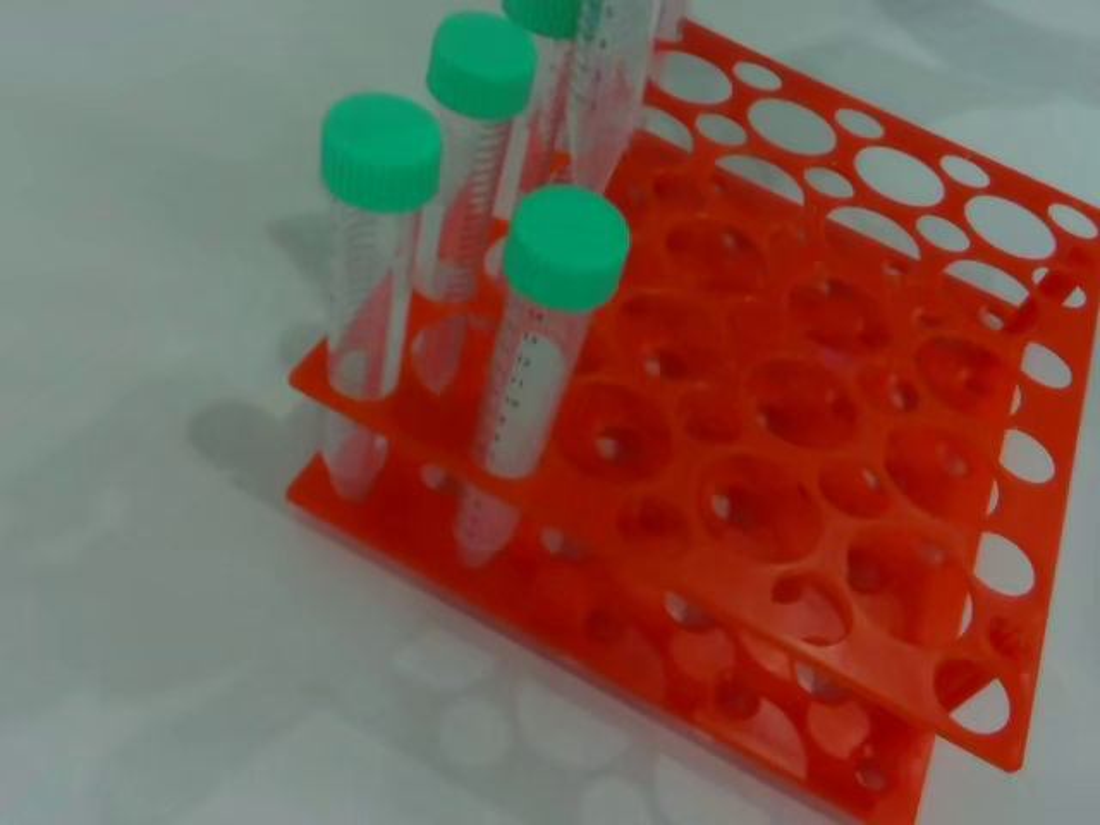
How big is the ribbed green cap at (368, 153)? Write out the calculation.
True size ≈ 1.9 cm
Edges: (322, 153), (440, 153)
Size in the image = 440 - 322 = 118 px
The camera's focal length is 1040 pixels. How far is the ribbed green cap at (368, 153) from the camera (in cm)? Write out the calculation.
Distance = focal length * true size / size in the image = 1040 * 1.9 / 118 = 16.7 cm
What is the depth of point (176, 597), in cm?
23.2
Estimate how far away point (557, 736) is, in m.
0.232
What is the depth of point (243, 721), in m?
0.219
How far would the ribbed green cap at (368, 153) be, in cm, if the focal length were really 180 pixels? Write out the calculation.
Distance = focal length * true size / size in the image = 180 * 1.9 / 118 = 2.9 cm
